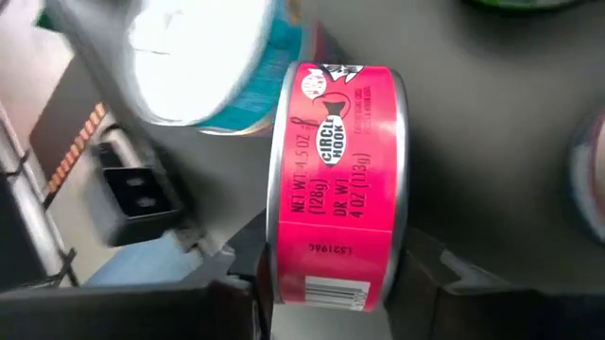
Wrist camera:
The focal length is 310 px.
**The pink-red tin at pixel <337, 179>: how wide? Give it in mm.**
~33 millimetres

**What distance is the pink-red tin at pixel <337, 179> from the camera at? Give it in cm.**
~7.3 centimetres

